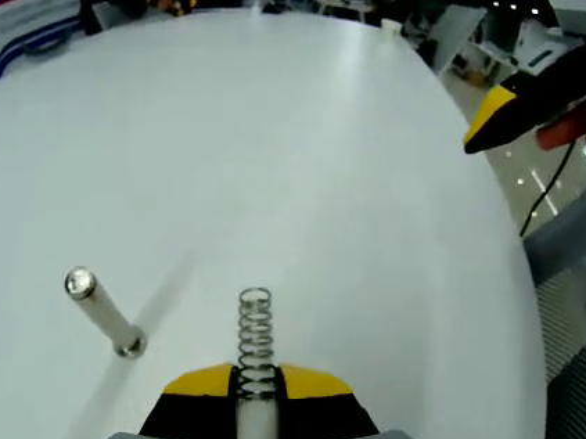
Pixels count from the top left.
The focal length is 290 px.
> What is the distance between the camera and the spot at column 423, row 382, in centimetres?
11.9
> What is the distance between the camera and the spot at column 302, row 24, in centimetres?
85.8
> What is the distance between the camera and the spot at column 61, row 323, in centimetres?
10.9
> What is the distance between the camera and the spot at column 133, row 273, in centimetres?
14.0
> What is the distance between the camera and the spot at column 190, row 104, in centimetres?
29.0
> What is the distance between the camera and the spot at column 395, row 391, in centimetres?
11.6
